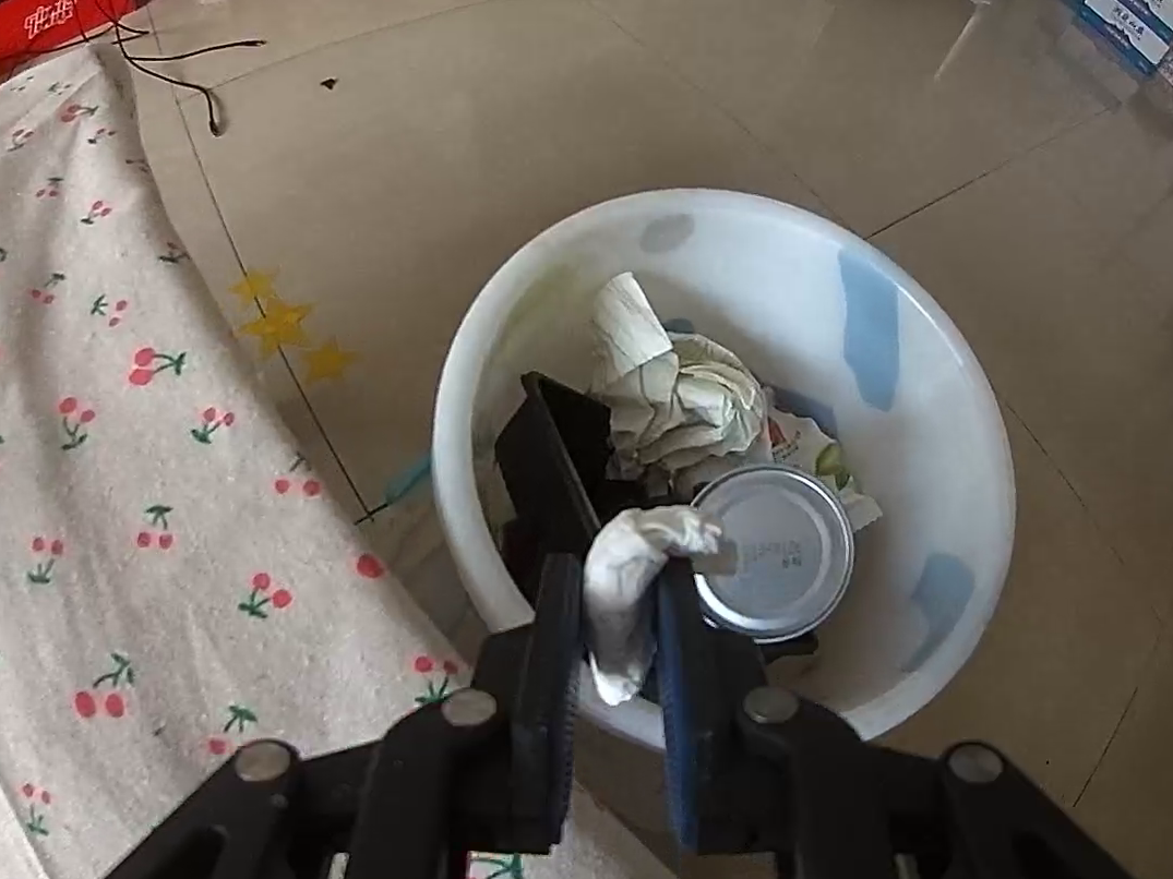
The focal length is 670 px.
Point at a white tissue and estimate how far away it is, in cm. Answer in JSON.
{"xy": [642, 540], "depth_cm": 11.1}
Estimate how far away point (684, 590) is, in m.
0.106
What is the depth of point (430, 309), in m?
0.555
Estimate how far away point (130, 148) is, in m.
0.192
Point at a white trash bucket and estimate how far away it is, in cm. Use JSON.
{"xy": [817, 313], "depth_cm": 26.1}
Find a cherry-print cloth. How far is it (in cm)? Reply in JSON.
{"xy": [59, 564], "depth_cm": 11.9}
